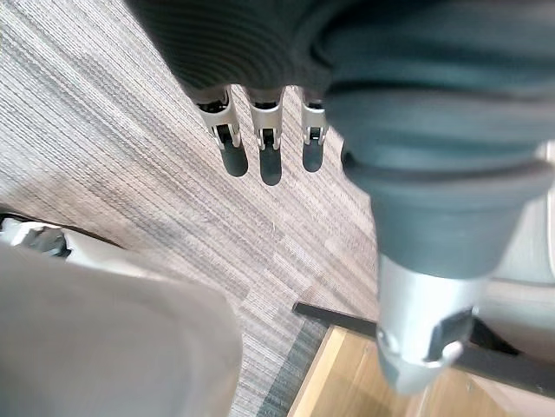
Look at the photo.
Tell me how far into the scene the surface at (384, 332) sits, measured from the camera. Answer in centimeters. 6.2 cm
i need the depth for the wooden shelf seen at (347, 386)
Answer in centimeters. 41.4 cm
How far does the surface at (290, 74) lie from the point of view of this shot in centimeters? 6.5 cm
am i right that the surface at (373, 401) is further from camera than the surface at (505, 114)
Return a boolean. true
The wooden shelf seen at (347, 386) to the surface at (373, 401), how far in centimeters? 6.2 cm
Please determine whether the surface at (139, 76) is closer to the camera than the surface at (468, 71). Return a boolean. false
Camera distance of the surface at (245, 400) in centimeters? 44.0 cm
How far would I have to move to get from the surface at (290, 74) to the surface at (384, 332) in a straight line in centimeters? 6.7 cm
